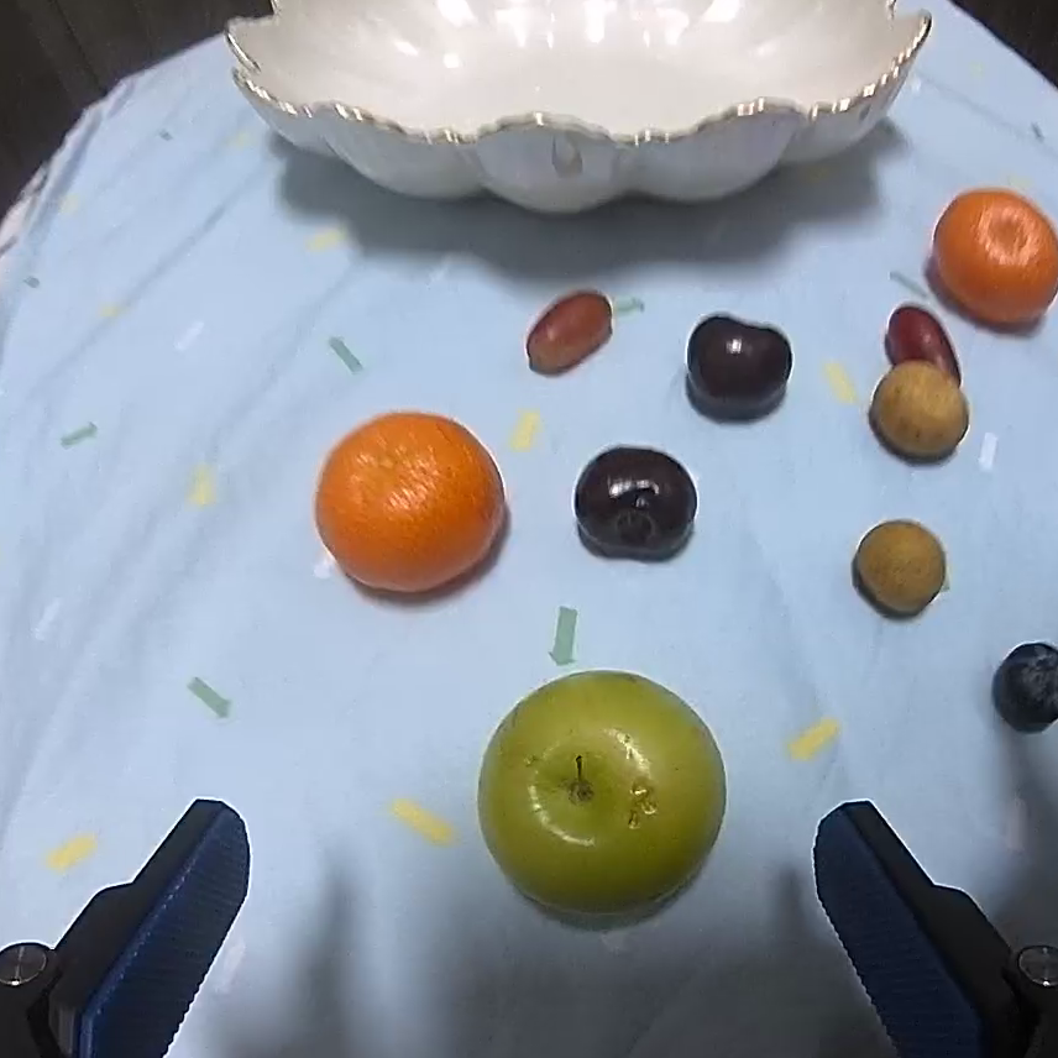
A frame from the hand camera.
Which object is larger in real-world size, the blueberry or the green apple? -> the green apple
From the camera's point of view, does the green apple need to move closer or farther to get to the empty white scalloped bowl at (579, 27)? -> farther
The empty white scalloped bowl at (579, 27) is the goal; which way does the blueberry move relative to the camera: farther or closer? -> farther
Using the light blue cloth at (294, 701) as the baseline, is the empty white scalloped bowl at (579, 27) closer to the camera or farther from it? -> farther
